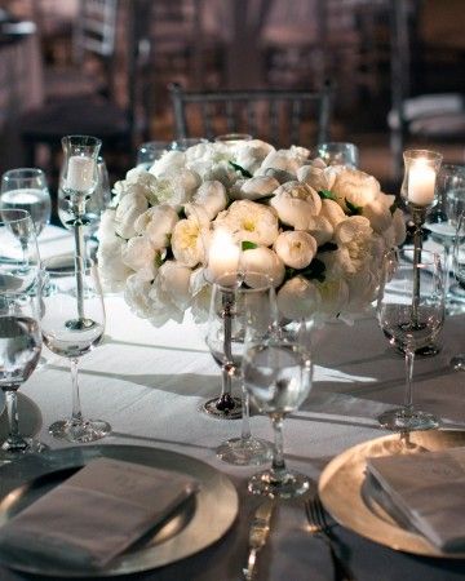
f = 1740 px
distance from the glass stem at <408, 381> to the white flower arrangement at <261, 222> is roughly 1 ft
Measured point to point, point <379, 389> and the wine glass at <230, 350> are 1 ft apart.
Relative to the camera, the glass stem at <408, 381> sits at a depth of 7 ft.
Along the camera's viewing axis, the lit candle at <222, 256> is 7 ft out.
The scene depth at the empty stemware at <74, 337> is 7 ft.
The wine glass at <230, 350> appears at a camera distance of 7 ft.
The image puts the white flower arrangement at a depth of 7 ft.
